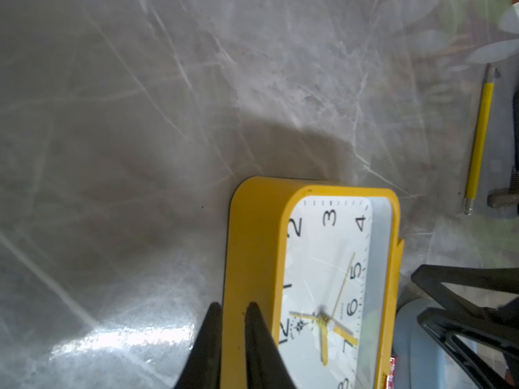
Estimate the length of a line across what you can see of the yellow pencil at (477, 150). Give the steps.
True size ≈ 18.2 cm
Edge pixels: (467, 214), (491, 65)
Size in pixels = sqrt((491 - 467)^2 + (214 - 65)^2) = 151 px
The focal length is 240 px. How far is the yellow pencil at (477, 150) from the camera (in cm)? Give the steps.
Distance from the camera = focal length * true size / size in pixels = 240 * 18.2 / 151 = 28.9 cm
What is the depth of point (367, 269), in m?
0.15
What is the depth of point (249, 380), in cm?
6.9
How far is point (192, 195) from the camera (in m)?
0.12
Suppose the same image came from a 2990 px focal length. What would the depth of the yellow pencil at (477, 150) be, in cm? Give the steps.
Distance from the camera = focal length * true size / size in pixels = 2990 * 18.2 / 151 = 360.4 cm
